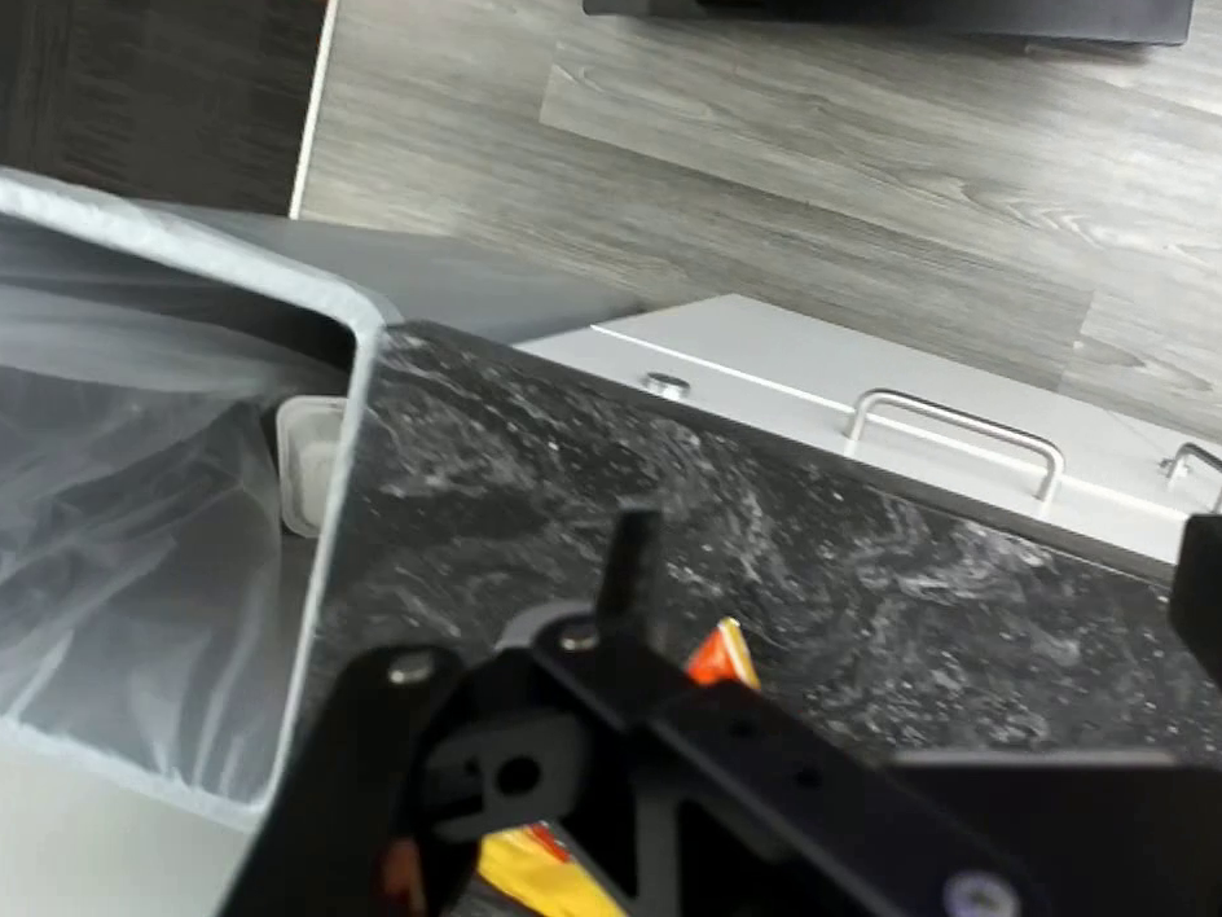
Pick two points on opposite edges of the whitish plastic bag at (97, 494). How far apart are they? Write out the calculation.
Real size ≈ 34.2 cm
Opposite edges: (52, 747), (131, 310)
Size in pixels = √((131 - 52)² + (747 - 310)²) = 444 px
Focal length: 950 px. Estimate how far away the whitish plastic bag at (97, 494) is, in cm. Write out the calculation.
Depth = focal length × real size / size in pixels = 950 × 34.2 / 444 = 73.2 cm
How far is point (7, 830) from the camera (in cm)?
84.2
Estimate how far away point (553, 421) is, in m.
0.371
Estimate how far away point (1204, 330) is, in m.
1.142
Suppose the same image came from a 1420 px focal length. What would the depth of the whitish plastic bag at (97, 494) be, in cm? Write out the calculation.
Depth = focal length × real size / size in pixels = 1420 × 34.2 / 444 = 109.4 cm
